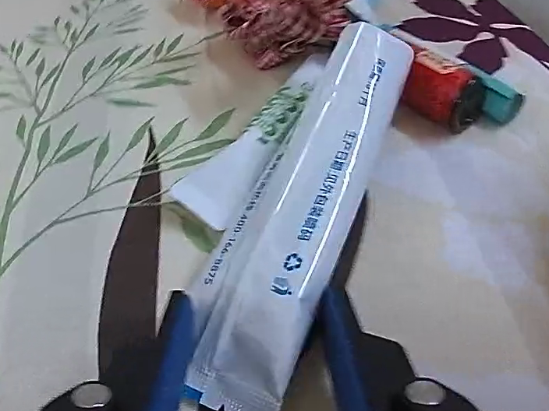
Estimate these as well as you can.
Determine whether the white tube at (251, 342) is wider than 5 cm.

No

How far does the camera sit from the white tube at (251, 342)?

Approximately 11.1 cm.

